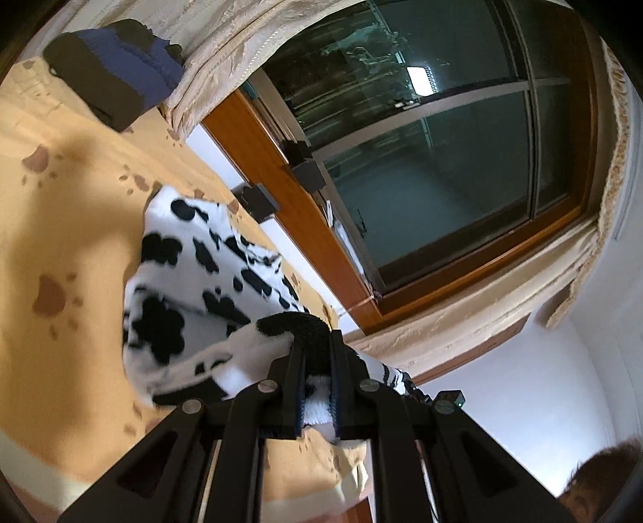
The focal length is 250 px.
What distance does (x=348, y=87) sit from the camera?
1.844 ft

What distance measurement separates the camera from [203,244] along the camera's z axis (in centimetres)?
32.2

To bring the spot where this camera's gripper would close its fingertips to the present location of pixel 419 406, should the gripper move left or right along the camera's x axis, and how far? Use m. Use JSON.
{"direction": "right", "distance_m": 0.033}

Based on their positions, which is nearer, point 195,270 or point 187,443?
point 187,443

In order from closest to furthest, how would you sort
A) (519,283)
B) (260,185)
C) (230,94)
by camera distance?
(230,94), (260,185), (519,283)

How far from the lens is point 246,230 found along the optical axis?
0.573m

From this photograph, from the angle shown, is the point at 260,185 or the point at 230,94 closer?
the point at 230,94

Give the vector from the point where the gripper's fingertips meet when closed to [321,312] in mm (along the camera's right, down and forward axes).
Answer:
(12, 104, 713)

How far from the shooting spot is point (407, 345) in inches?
42.02

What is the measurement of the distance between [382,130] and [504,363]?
7.851 feet

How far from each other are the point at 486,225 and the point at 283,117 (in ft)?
3.471

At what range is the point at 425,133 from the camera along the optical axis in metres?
0.680

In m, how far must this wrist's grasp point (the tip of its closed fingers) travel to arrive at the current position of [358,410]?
0.064

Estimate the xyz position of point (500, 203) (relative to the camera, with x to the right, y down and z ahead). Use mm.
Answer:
(880, -331, 927)

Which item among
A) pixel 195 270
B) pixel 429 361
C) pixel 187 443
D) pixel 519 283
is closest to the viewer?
pixel 187 443

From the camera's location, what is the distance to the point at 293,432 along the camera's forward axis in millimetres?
61

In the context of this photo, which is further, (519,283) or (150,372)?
(519,283)

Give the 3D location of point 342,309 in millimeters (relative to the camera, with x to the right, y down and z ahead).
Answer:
(101, 152, 1005)

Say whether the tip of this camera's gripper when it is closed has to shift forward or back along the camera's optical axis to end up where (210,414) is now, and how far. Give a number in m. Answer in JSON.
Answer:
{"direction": "back", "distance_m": 0.066}

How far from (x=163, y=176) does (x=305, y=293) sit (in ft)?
1.766

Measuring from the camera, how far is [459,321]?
0.992 metres

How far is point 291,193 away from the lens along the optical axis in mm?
612

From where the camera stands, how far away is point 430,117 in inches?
24.84

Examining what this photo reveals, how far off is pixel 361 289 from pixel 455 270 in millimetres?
483

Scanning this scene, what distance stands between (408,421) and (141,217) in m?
0.354

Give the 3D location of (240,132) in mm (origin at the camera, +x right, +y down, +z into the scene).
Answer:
(-174, -314, 477)

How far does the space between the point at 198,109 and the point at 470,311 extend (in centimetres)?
122.9
